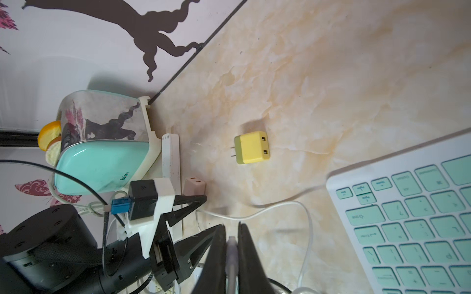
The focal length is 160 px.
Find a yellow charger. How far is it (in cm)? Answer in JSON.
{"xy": [252, 147], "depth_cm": 24.3}
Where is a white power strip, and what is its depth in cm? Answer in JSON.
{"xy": [171, 152], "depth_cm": 38.2}
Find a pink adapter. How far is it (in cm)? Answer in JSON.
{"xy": [195, 186], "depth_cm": 33.0}
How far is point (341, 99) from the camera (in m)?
0.197
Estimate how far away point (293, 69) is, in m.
0.238
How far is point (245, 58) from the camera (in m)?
0.293
